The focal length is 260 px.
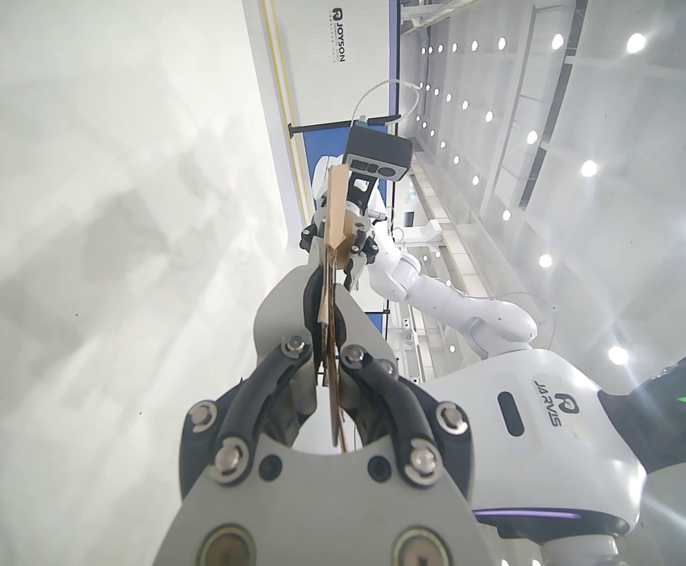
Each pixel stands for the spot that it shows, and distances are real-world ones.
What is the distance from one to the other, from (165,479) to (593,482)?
0.53 meters

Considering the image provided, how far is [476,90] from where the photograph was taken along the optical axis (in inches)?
201.40

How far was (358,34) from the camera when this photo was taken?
2175 millimetres

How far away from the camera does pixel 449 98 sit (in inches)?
233.33

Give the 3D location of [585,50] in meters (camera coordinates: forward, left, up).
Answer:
(3.032, -3.586, 3.295)

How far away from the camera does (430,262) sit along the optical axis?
6.38m

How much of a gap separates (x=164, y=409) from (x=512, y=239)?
607.6 cm

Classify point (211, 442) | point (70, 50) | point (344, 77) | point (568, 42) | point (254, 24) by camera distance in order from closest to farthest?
point (211, 442)
point (70, 50)
point (254, 24)
point (344, 77)
point (568, 42)

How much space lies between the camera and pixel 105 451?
0.20 m

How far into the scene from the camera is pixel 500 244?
5.20 m

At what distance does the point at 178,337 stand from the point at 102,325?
0.10 m

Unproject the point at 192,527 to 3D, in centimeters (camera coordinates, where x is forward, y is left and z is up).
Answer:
(4.7, 2.7, -4.7)

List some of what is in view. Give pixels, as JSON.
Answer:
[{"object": "board", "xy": [334, 252]}]

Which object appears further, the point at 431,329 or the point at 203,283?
the point at 431,329

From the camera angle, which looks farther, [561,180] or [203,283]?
[561,180]

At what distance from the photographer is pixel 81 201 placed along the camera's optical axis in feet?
0.60

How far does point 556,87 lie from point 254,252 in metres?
5.66

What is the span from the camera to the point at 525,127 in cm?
424.2
